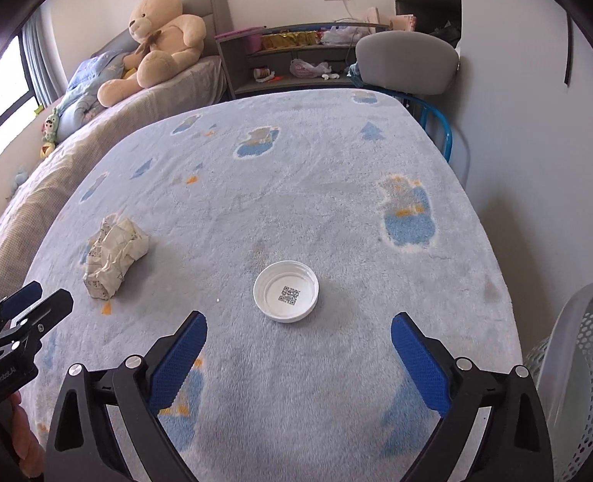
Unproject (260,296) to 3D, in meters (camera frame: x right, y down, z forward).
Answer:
(-0.023, 0.036, 0.147)

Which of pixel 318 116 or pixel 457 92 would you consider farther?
pixel 457 92

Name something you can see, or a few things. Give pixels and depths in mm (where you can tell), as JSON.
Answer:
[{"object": "grey perforated plastic basket", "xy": [580, 360]}, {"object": "printed code", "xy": [286, 296], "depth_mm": 149}]

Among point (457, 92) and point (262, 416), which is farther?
point (457, 92)

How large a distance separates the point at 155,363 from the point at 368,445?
0.369 feet

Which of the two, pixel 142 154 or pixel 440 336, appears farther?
pixel 142 154

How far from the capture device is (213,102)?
3.671 ft

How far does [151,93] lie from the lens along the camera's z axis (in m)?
0.692

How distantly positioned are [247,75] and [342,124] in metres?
1.196

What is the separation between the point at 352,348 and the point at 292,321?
0.040 m

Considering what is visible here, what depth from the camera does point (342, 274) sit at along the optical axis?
155mm

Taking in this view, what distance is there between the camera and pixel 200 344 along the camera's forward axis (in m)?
0.102

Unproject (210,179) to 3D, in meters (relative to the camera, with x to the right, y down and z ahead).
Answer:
(-0.097, -0.069, 0.247)

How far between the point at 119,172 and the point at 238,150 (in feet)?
0.819

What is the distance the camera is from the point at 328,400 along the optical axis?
107mm

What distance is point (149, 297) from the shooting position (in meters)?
0.162

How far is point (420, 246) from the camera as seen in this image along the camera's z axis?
0.523 ft

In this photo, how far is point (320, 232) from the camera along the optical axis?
181mm
